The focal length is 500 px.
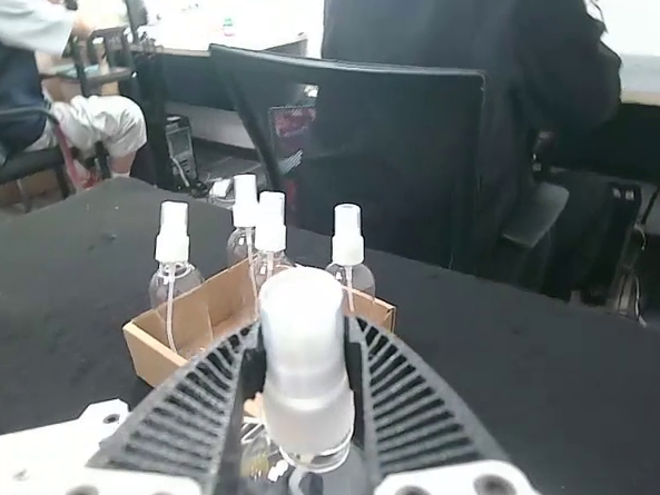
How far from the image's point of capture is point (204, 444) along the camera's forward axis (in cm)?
8.9

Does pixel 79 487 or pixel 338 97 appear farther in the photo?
pixel 338 97

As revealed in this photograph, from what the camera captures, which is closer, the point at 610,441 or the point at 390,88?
the point at 610,441

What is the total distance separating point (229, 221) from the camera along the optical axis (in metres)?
0.601

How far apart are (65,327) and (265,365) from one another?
388 millimetres

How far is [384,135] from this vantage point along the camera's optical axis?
2.112 ft

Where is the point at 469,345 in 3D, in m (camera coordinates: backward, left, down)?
(-0.422, -0.115, 0.081)

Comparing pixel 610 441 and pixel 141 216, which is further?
pixel 141 216

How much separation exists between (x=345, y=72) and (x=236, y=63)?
154 millimetres

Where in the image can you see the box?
(205, 314)

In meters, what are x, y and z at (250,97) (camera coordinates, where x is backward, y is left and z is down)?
(-0.689, 0.108, -0.205)

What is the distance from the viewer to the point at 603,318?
44.8 cm

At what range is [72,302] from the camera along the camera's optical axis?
18.73 inches

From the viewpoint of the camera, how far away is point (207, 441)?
8.9cm

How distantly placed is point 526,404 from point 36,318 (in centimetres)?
41.8

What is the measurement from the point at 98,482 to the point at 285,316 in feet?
0.172

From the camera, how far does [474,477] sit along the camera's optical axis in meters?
0.078

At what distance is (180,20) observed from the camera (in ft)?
6.870
